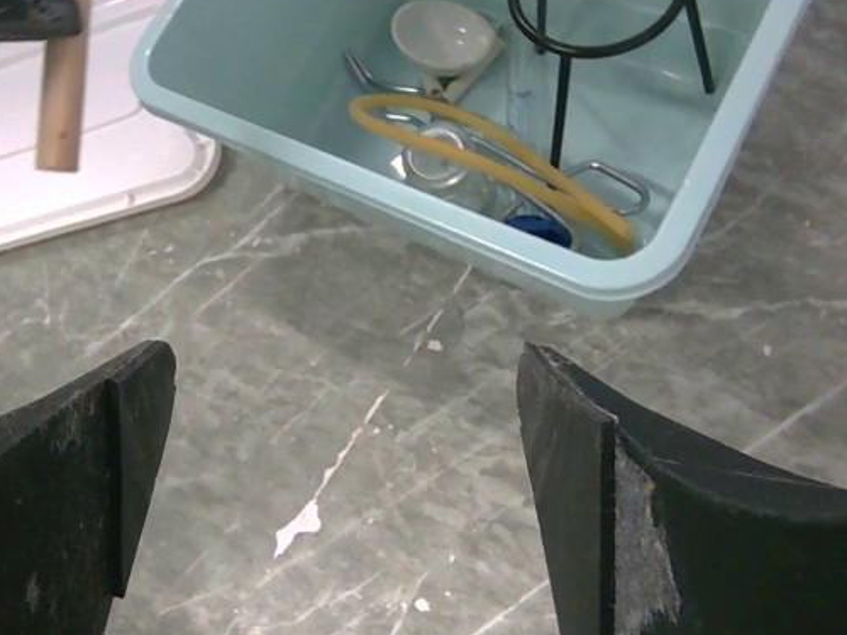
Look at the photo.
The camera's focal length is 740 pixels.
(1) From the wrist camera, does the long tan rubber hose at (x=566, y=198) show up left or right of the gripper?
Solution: right
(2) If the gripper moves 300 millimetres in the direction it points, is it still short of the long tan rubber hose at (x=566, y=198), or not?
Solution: nope
